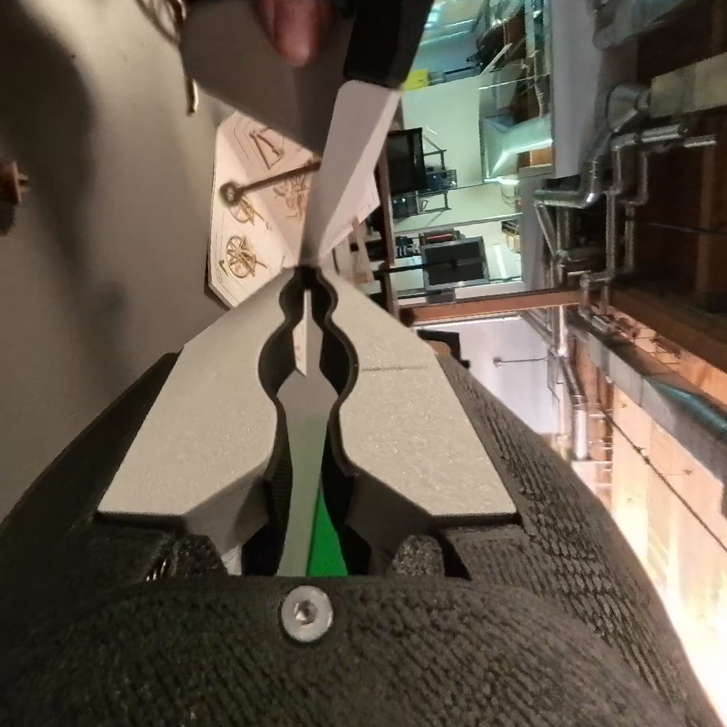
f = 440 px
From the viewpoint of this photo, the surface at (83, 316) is 4 inches away.
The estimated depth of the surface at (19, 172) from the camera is 3 inches.
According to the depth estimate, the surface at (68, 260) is 4 inches from the camera.
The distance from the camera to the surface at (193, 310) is 6 inches.
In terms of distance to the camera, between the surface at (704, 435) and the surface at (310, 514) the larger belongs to the surface at (704, 435).
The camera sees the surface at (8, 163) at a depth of 3 inches.
